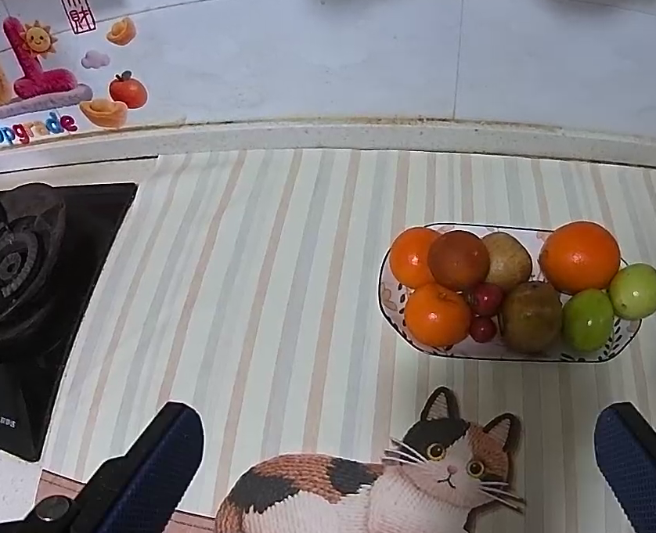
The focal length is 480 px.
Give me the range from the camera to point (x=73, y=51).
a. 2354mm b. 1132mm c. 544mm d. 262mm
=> c.
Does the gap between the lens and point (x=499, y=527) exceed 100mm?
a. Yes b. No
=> a.
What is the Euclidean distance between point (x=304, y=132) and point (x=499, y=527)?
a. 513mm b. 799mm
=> a.
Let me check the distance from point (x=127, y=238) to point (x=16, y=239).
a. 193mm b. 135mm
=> a.
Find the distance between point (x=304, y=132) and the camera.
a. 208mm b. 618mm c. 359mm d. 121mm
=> b.
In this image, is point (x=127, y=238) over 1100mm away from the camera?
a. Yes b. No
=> b.
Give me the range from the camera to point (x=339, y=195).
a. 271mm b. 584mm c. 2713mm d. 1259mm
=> b.
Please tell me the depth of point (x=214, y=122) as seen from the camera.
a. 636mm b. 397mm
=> a.
